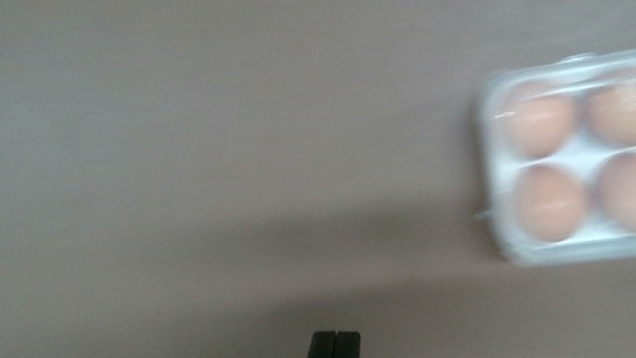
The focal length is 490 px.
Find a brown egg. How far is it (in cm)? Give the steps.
Pixel: (627, 111)
Edge pixels: (630, 82), (630, 145)
Size in pixels = 145 - 82 = 63 px
Actual size ≈ 3.2 cm
Depth = focal length * actual size / size in pixels = 490 * 3.2 / 63 = 24.9 cm
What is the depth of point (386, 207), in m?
0.311
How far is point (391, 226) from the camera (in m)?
0.311
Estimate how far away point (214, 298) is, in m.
0.336
